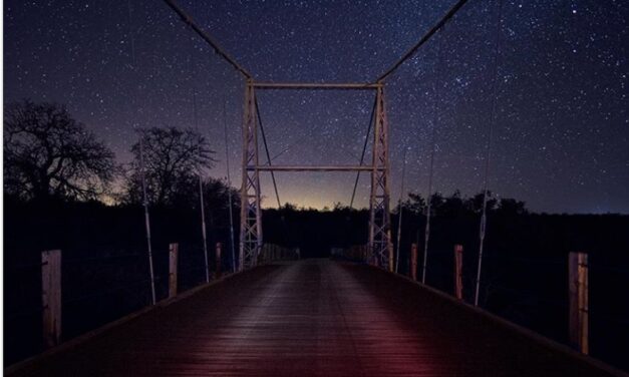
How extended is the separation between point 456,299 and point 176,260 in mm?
4236

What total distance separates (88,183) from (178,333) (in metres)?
22.8

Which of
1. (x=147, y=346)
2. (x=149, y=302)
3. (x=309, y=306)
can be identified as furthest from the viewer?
(x=149, y=302)

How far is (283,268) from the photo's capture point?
23156 millimetres

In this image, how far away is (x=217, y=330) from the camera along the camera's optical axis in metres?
7.04

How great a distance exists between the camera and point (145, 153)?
35250 millimetres

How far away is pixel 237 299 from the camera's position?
1052 cm

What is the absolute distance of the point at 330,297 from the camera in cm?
1104

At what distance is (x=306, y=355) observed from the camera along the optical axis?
565 cm

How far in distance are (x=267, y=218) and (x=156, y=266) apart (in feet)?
118

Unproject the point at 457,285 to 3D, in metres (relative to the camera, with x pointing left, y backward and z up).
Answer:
(-2.25, -10.59, -1.52)

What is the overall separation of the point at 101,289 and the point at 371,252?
469 inches

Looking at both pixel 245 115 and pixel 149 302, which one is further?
pixel 149 302

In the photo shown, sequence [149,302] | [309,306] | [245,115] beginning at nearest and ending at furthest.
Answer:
[309,306], [245,115], [149,302]

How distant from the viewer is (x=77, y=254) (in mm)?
29344

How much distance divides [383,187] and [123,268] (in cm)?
1321

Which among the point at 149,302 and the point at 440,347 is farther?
the point at 149,302

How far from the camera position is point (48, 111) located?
27375mm

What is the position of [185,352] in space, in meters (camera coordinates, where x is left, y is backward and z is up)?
(1.10, -5.75, -1.39)

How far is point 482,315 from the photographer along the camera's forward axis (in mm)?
8109

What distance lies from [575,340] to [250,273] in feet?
45.0

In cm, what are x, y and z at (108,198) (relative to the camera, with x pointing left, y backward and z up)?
(869, -2859, -40)

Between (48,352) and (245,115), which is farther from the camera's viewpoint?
(245,115)
